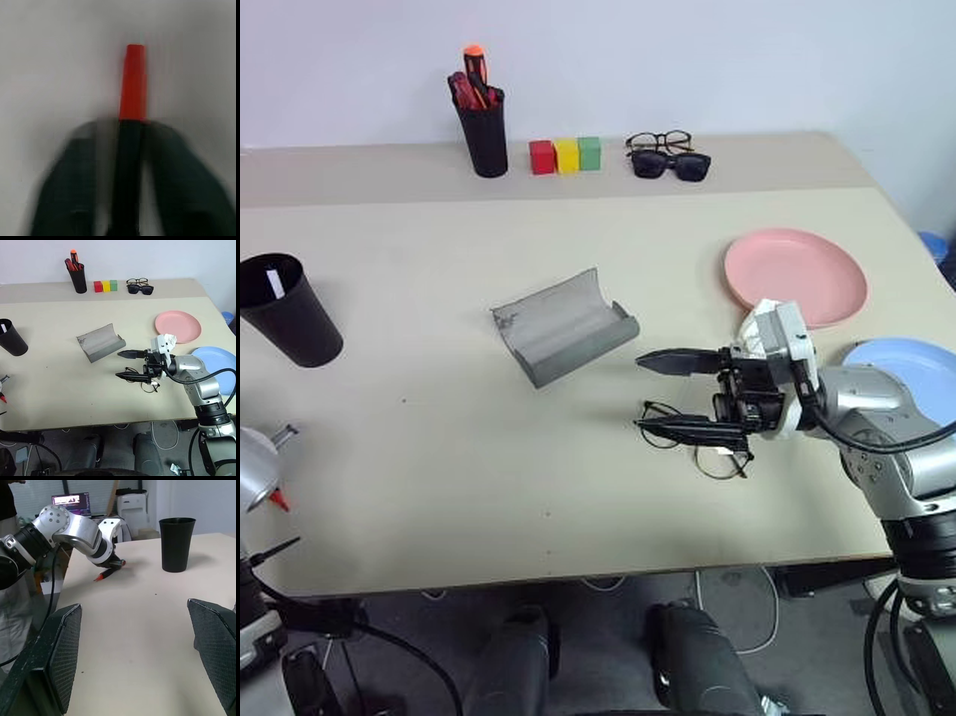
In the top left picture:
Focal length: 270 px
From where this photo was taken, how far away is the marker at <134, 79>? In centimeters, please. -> Close to 10.2 cm.
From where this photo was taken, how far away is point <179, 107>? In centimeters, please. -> Close to 10.6 cm.
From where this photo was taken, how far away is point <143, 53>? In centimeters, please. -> Close to 11.0 cm.
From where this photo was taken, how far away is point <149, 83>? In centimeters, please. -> Close to 10.8 cm.
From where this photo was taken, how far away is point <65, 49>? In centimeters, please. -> Close to 11.3 cm.
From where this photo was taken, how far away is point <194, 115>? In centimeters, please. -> Close to 10.5 cm.
